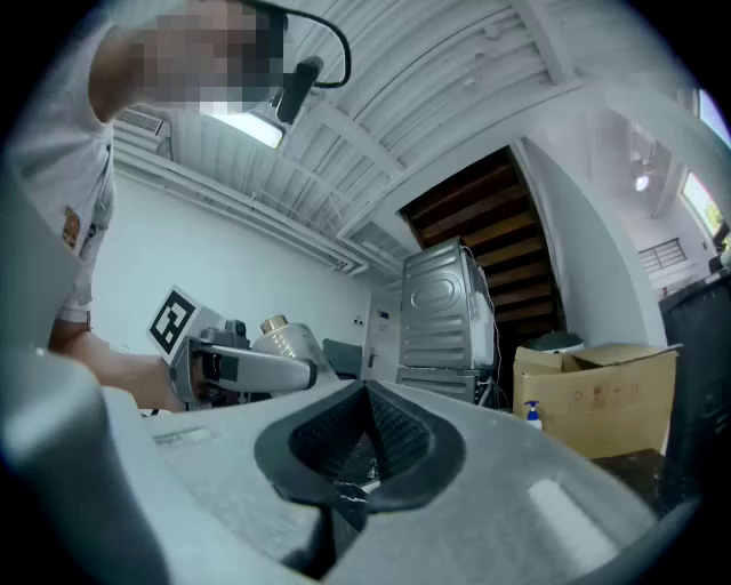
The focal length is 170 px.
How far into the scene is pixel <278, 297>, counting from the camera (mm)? about 2095 mm
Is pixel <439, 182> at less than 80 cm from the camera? no
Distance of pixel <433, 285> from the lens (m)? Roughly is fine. about 1.12 m
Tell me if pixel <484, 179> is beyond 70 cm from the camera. yes
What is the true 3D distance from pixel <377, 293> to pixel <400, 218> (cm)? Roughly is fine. about 172 cm
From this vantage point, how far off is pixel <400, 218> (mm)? about 1862 mm
